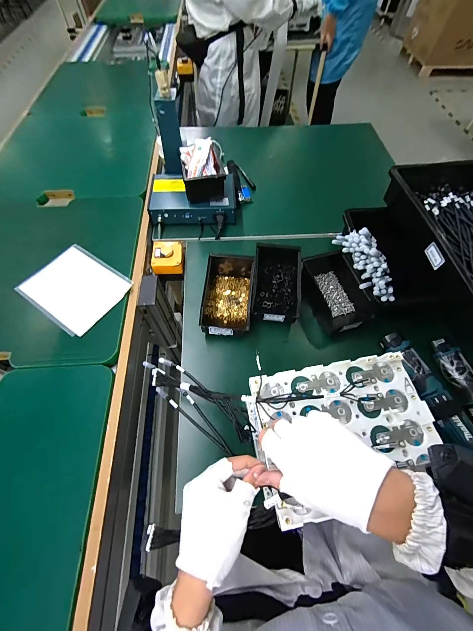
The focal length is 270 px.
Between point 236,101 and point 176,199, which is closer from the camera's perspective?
point 176,199

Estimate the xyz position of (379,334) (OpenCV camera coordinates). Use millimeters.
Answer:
(300, 40, 555)

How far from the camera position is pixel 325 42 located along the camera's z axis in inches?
56.19

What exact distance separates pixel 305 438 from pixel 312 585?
31.6 cm

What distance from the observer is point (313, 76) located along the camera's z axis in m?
1.596

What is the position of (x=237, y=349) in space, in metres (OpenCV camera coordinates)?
(0.002, 0.073, 0.565)

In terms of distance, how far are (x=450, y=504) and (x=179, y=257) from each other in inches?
23.58

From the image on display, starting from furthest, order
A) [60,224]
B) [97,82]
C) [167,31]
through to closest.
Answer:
[167,31] → [97,82] → [60,224]

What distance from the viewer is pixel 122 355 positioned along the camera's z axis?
51.1 centimetres

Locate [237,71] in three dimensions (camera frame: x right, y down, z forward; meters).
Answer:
(0.004, -1.045, 1.138)

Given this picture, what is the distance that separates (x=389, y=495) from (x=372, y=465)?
1.13 inches

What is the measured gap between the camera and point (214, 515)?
29.0 cm

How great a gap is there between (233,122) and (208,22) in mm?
335

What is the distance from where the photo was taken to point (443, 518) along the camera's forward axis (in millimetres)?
215

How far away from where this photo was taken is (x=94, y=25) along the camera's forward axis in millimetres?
1489

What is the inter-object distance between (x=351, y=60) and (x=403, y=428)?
208.0 centimetres

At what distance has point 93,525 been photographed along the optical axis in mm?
384

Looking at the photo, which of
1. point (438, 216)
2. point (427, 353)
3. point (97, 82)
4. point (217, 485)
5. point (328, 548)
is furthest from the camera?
point (97, 82)

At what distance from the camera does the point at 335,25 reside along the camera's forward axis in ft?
4.631

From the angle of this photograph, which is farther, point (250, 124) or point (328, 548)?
point (250, 124)

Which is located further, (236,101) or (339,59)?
(339,59)

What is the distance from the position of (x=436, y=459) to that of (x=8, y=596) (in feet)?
2.332

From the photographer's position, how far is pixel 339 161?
3.669ft
